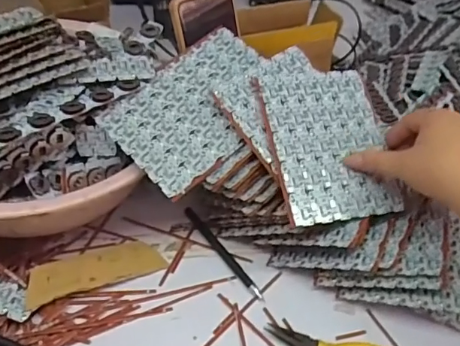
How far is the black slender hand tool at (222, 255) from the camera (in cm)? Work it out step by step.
Opposite edges: (185, 208), (263, 299)
Actual span across the view: about 12.1 cm
Span in the image = sqrt((263 - 185)^2 + (299 - 208)^2) = 120 px
Focal length: about 480 px
Depth = focal length * actual span / span in the image = 480 * 12.1 / 120 = 48.4 cm
